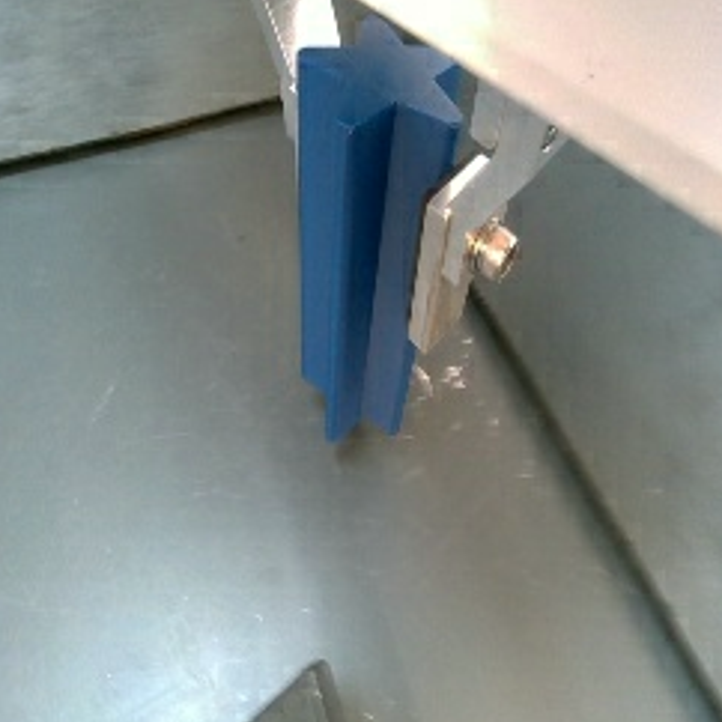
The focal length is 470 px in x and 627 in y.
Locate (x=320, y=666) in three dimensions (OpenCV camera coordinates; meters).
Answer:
(-0.011, 0.062, 0.126)

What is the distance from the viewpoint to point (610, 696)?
0.16m

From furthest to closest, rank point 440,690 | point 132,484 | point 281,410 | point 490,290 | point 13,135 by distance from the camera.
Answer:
point 13,135
point 490,290
point 281,410
point 132,484
point 440,690

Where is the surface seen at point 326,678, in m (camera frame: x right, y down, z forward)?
(-0.009, 0.064, 0.125)

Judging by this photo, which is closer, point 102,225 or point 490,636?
point 490,636

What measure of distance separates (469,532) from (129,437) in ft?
0.46

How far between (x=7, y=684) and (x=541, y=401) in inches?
8.37

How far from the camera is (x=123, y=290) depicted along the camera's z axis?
22.5cm

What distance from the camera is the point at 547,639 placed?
169 millimetres

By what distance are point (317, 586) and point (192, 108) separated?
0.23 metres

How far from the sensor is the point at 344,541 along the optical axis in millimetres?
179

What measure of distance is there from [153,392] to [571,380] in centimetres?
17.8

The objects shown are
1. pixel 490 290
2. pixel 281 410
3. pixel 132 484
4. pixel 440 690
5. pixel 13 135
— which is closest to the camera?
pixel 440 690

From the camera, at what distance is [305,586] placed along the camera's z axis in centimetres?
17.0

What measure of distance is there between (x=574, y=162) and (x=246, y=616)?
0.652 ft

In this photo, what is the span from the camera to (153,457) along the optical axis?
187mm

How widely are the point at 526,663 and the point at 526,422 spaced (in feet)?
0.25

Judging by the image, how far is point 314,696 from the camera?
12.2 cm

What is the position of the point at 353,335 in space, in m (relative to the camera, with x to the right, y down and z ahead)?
(-0.003, -0.006, 0.155)

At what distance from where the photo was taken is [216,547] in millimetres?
173

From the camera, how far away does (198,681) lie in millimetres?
153

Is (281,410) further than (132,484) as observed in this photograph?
Yes

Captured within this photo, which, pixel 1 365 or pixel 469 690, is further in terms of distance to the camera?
pixel 1 365
